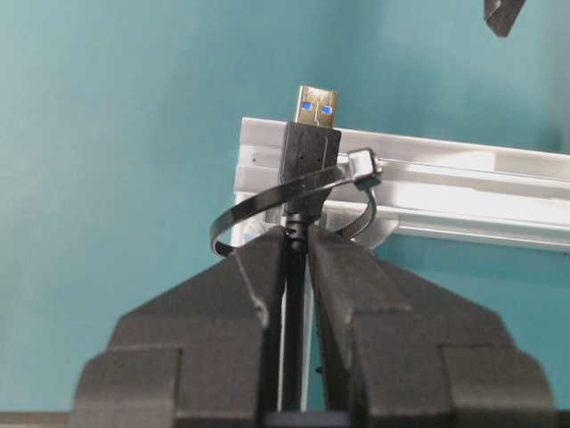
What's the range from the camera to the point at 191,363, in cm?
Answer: The point at 191,363 sits about 7.2 centimeters away.
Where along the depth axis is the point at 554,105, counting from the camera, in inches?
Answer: Maybe 9.6 inches.
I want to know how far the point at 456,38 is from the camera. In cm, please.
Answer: About 24.8 centimeters.
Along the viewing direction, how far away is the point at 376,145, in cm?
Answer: Somewhere near 20.3 centimeters.
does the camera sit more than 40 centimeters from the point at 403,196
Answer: no
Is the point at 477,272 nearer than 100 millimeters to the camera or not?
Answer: no
